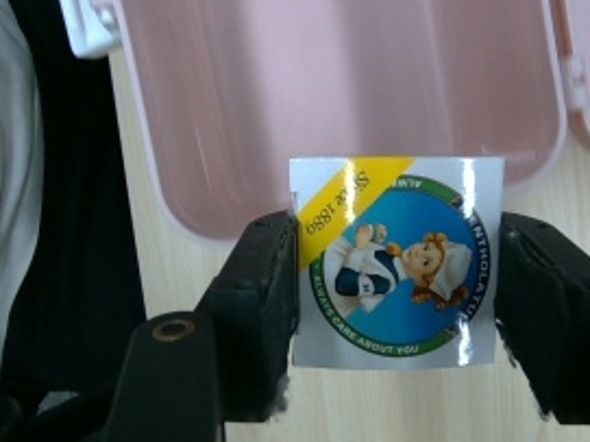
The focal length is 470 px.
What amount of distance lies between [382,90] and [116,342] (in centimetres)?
26.2

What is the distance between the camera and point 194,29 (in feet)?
0.948

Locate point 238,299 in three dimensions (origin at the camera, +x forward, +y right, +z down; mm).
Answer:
(75, -9, 12)

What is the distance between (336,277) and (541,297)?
0.042 m

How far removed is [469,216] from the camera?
0.095 meters

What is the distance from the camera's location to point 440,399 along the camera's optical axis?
1.027 ft

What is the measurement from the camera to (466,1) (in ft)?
0.852

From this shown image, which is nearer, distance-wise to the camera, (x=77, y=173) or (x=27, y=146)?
(x=27, y=146)

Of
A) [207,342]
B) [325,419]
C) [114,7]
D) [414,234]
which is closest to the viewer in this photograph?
[207,342]

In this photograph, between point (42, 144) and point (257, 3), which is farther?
point (42, 144)

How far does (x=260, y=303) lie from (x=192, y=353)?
0.044 feet

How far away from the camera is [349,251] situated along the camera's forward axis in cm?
10.1

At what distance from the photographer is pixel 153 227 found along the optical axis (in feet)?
1.016

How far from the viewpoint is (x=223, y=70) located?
29.5 cm

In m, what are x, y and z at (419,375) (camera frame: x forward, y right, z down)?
(0.312, 0.084, 0.105)

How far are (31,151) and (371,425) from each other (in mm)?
296

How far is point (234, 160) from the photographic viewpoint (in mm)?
298
